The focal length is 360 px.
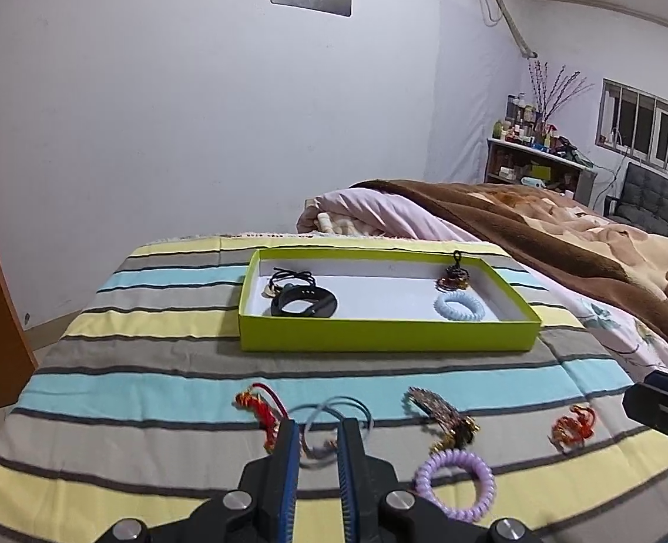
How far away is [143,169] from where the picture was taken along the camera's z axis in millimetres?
1103

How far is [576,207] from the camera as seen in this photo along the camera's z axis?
1.454 m

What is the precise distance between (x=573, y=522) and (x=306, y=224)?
2.670 ft

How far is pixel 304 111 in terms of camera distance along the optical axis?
4.618 feet

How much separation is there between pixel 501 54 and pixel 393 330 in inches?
105.48

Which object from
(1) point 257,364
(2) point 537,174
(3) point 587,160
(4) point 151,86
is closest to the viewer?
(1) point 257,364

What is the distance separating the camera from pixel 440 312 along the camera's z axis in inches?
14.16

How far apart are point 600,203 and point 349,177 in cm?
184.6

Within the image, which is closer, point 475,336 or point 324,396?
point 324,396

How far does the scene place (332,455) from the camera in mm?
200

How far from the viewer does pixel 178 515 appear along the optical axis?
0.149 m

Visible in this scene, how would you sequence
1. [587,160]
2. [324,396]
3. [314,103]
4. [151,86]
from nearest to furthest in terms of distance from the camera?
1. [324,396]
2. [151,86]
3. [314,103]
4. [587,160]

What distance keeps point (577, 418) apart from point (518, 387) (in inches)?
2.38

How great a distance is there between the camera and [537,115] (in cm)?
226.7

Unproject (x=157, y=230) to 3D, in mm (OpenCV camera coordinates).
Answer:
(-640, -173, 1217)

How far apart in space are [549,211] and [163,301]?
4.230 feet

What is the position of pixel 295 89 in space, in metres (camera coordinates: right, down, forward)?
(-0.145, -0.753, 1.340)

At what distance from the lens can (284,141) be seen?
4.611 ft

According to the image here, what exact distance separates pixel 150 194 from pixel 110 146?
9.40 inches

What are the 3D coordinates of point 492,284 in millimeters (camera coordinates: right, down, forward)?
(189, 10, 404)

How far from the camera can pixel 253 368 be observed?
0.269 metres

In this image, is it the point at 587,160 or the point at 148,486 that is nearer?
the point at 148,486

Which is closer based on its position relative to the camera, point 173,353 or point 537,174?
point 173,353
